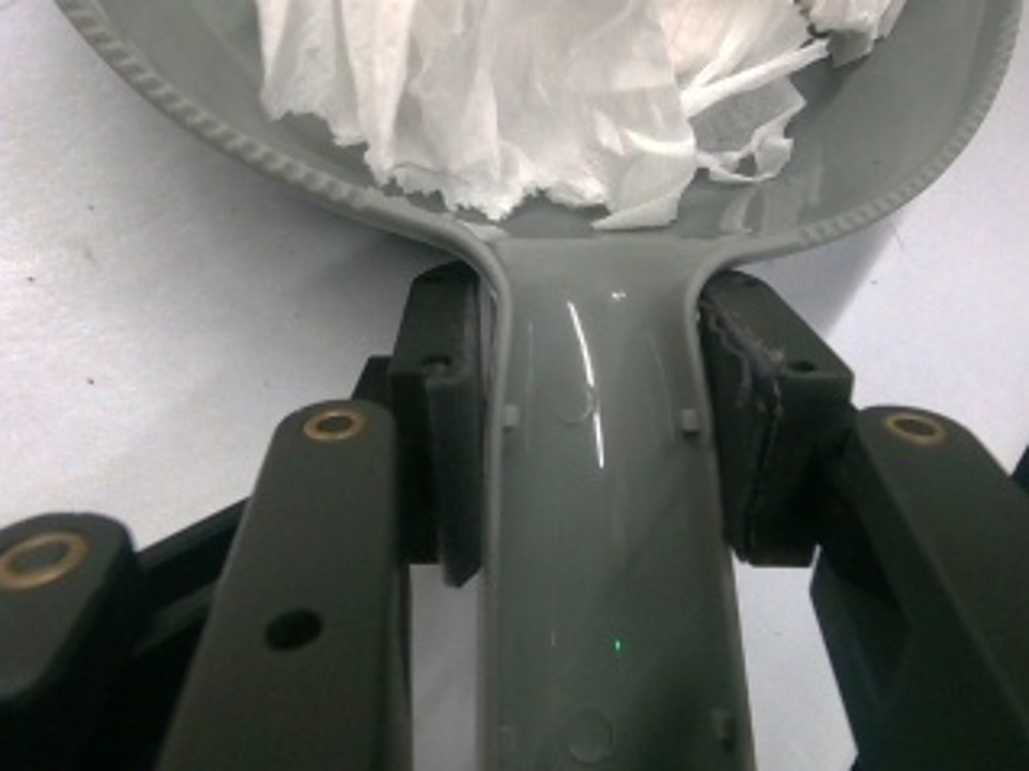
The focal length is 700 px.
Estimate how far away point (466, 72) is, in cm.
11.7
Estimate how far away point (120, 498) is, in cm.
10.6
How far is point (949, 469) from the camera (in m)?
0.071
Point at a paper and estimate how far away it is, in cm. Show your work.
Position in the image: (569, 101)
Endpoints: (269, 114), (791, 114)
Apparent size = 791 − 269 = 522 px
Actual size ≈ 9.3 cm
Distance = focal length × actual size ÷ apparent size = 700 × 9.3 ÷ 522 = 12.5 cm
